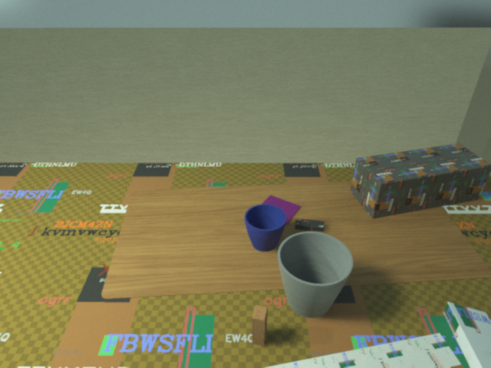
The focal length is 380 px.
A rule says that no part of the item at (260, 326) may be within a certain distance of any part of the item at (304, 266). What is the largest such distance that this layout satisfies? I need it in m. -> 0.039
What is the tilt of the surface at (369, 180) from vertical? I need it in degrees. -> 0
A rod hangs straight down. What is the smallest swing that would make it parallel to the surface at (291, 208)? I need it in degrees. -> 90
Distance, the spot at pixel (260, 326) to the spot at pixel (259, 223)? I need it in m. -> 0.213
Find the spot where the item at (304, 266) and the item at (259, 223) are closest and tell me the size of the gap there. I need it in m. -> 0.053
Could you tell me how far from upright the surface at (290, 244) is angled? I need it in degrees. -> 10
